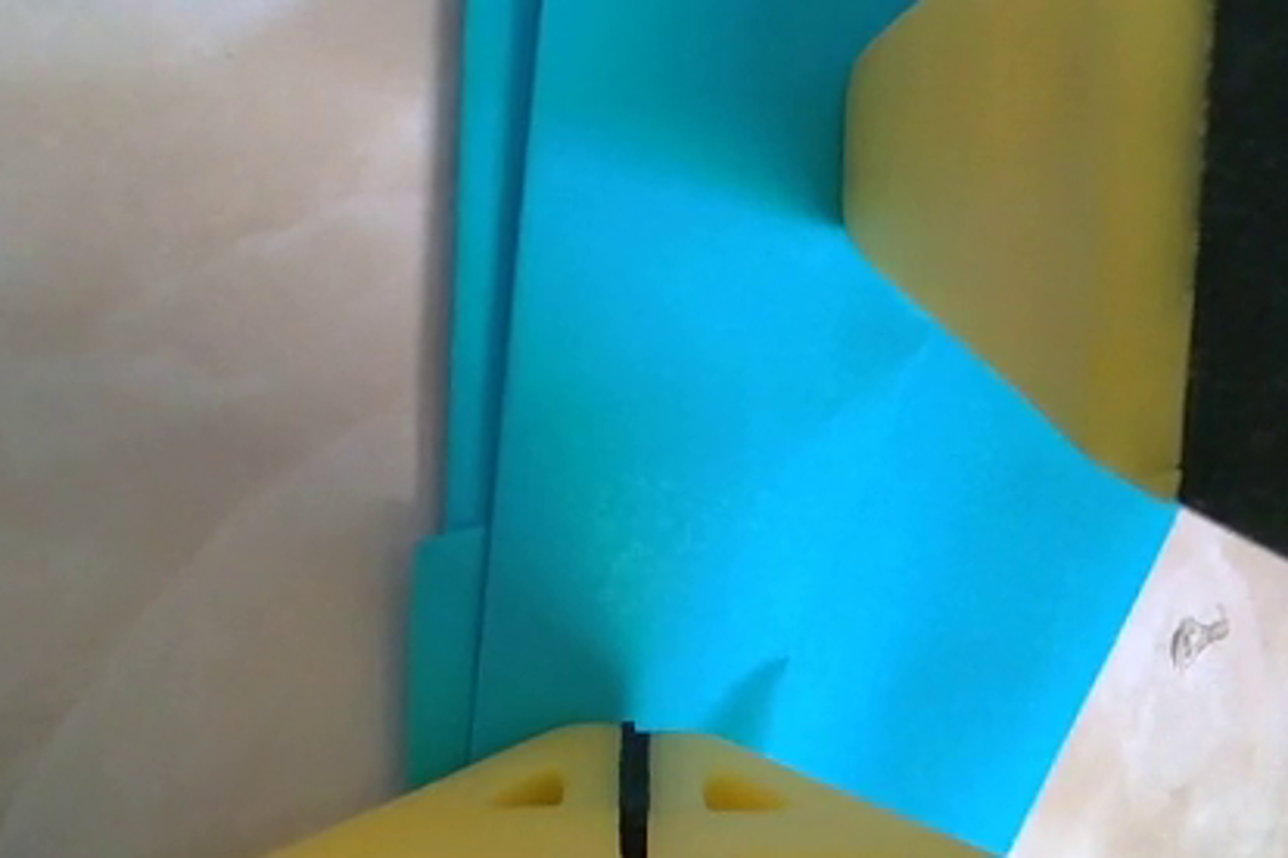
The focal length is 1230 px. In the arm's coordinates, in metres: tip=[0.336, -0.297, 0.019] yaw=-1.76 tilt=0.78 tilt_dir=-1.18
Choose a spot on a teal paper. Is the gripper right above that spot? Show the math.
Teal paper: at (782, 530)
Where the gripper would land: (620, 783)
Gap right in the picture ~ 0.015 m
Gap up in the picture ~ 0.018 m
Picture right, in the arm's axes = (cos(yaw), sin(yaw)) = (cos(-1.76), sin(-1.76)) = (-0.188, -0.982)
Picture up, in the arm's axes = (-sin(yaw), cos(yaw)) = (0.982, -0.188)
Move = gap right * picture right + gap up * picture up = 0.015 * (-0.188, -0.982) + 0.018 * (0.982, -0.188) = (0.015, -0.018) m
New position = tip + move = (0.336, -0.297) + (0.015, -0.018) = (0.351, -0.315) m
Distance to move = sqrt(0.015**2 + (-0.018)**2) = 0.023 m
Lined up (within 0.02 m)? 0.023 >= 0.02, so no
